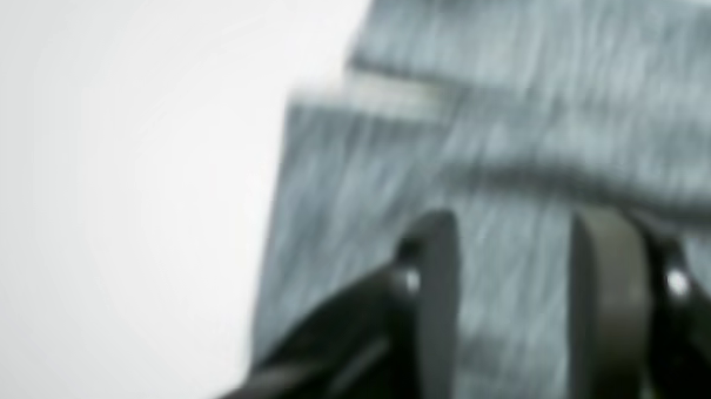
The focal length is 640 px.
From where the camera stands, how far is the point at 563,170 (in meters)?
0.217

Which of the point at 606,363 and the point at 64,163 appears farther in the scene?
the point at 64,163

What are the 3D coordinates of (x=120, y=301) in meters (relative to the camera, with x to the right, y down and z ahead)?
(-0.070, 0.033, 0.220)

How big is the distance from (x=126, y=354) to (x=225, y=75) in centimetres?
10.9

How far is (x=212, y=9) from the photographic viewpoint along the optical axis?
0.282 metres

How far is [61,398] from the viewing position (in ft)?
0.674

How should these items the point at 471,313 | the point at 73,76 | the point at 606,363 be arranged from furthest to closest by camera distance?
the point at 73,76 > the point at 471,313 > the point at 606,363

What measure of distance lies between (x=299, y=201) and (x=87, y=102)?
8.7cm

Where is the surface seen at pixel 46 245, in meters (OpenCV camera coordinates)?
(-0.095, 0.017, 0.235)

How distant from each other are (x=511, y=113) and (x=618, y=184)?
4.8 cm

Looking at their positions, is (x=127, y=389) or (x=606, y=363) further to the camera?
(x=127, y=389)

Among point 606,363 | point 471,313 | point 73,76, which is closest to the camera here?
point 606,363

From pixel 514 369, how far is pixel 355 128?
0.106 m

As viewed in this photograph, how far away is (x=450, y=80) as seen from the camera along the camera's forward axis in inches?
9.71

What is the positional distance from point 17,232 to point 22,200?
1.3cm

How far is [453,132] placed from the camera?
0.770 ft

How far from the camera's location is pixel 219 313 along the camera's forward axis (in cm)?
21.2

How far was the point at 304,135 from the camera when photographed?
24.5 centimetres

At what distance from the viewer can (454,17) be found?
10.33 inches

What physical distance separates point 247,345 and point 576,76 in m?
0.151

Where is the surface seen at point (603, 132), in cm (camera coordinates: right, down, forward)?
(8.9, -2.5, 22.3)

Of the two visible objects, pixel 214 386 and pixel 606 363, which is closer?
pixel 606 363

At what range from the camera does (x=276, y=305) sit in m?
0.210
